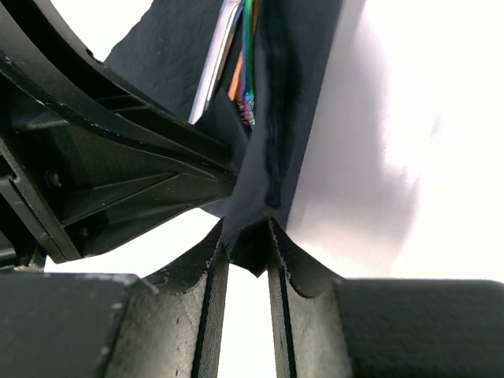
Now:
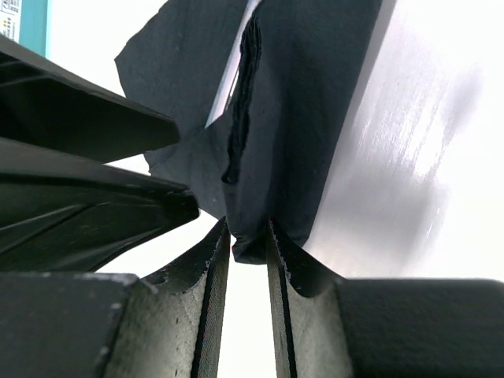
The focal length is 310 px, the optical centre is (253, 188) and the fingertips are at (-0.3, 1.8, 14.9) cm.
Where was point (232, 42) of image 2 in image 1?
[209, 43]
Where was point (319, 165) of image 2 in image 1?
[293, 151]
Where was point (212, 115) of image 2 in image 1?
[193, 111]
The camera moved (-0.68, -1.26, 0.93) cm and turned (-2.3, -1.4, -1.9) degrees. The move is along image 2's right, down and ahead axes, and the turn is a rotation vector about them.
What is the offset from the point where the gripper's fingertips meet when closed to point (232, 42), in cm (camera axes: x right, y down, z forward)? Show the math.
Same point in image 1: (209, 43)
Lens distortion: small
Corrected for the turn = (209, 43) rotated by (2.3, 1.4, 1.9) degrees = (221, 27)
Shift in y = 27 - 42 = -15 px
Pixels from centre = 27 - 188 = -161 px
Depth = (focal length * move down - pixels from centre * move ahead) / shift = (310 * (-1.26) - (-161) * 0.93) / (-15) = (-390.6 - (-149.73)) / (-15) = -240.87 / (-15) = 16.1 cm
Right of the camera = (x - centre x) * depth / focal length = (232 - 253) * 16.1 / 310 = -1.1 cm
Down from the camera = (y - centre y) * depth / focal length = (42 - 188) * 16.1 / 310 = -7.6 cm
Offset = (right, down, depth) - fingertips = (-1.1, -7.6, 16.1) - (-0.3, 1.8, 14.9) = (-0.8, -9.4, 1.2) cm
Between the fingers? no
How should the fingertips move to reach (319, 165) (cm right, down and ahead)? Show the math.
Same point in image 1: (293, 151)
Lens distortion: small
Corrected for the turn = (293, 151) rotated by (2.3, 1.4, 1.9) degrees = (302, 140)
Shift in y = 140 - 165 = -25 px
Pixels from centre = 140 - 188 = -48 px
Depth = (focal length * move down - pixels from centre * move ahead) / shift = (310 * (-1.26) - (-48) * 0.93) / (-25) = (-390.6 - (-44.64)) / (-25) = -345.96 / (-25) = 13.8 cm
Right of the camera = (x - centre x) * depth / focal length = (319 - 253) * 13.8 / 310 = 2.9 cm
Down from the camera = (y - centre y) * depth / focal length = (165 - 188) * 13.8 / 310 = -1.0 cm
Offset = (right, down, depth) - fingertips = (2.9, -1.0, 13.8) - (-0.3, 1.8, 14.9) = (3.2, -2.8, -1.1) cm
Between the fingers? no
